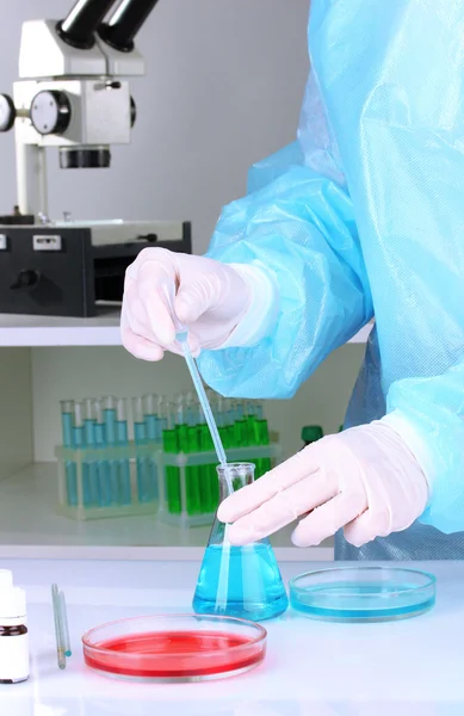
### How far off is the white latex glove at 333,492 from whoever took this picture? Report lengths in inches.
About 40.3 inches

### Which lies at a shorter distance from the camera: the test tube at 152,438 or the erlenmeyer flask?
The erlenmeyer flask

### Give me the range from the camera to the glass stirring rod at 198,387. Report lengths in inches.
About 42.7 inches

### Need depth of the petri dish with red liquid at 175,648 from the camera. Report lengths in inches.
About 39.1 inches

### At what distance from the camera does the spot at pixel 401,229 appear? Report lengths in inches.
About 46.4 inches

